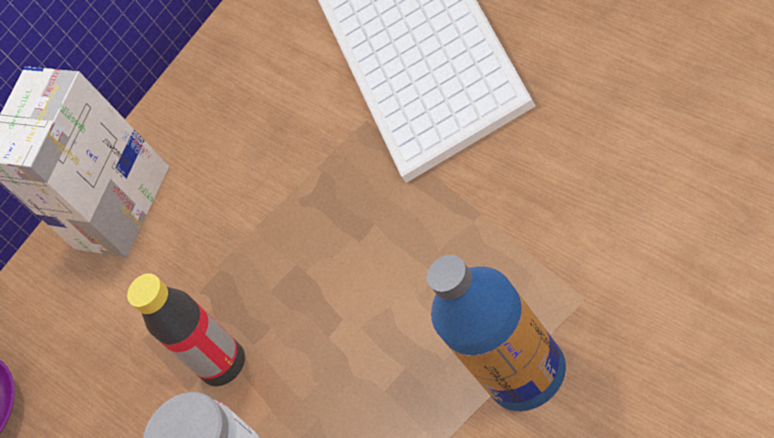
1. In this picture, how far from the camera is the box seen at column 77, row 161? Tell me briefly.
The z-distance from the camera to the box seen at column 77, row 161 is 5.3 ft.
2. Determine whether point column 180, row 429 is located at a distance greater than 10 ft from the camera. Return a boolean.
false
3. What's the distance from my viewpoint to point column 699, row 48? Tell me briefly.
In this image, the depth of point column 699, row 48 is roughly 5.0 ft.
